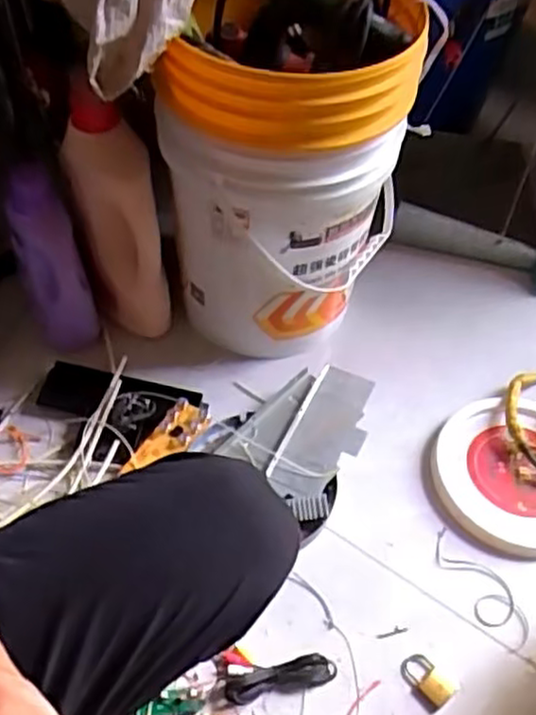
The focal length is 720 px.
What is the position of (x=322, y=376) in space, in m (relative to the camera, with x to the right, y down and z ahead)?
(0.075, 0.027, 0.994)

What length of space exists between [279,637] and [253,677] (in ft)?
0.172

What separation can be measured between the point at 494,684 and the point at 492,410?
14.44 inches

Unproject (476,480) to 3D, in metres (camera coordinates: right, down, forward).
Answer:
(0.279, 0.165, 0.971)

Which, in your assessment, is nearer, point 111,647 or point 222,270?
point 111,647

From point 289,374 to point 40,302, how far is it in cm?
36.2

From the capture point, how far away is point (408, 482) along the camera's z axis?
3.138 feet

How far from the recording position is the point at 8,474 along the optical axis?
0.914 m

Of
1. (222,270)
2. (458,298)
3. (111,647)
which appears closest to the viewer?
(111,647)

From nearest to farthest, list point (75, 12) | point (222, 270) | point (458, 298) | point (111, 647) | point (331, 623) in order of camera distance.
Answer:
1. point (111, 647)
2. point (75, 12)
3. point (331, 623)
4. point (222, 270)
5. point (458, 298)

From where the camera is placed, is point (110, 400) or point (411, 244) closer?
point (110, 400)

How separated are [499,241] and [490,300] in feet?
0.319

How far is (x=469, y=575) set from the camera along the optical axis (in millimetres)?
891

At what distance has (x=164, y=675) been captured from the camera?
48.2cm

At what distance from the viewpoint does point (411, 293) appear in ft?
3.846

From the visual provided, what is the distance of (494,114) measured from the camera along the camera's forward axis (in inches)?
52.44

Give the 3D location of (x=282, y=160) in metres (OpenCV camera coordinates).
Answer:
(0.015, -0.208, 0.770)

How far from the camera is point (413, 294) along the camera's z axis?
1173 mm

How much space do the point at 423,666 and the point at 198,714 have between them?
256 millimetres

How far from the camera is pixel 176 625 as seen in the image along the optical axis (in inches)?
18.46

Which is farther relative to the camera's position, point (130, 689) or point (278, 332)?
point (278, 332)

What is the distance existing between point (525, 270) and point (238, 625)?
884 mm

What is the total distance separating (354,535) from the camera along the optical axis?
2.989 feet
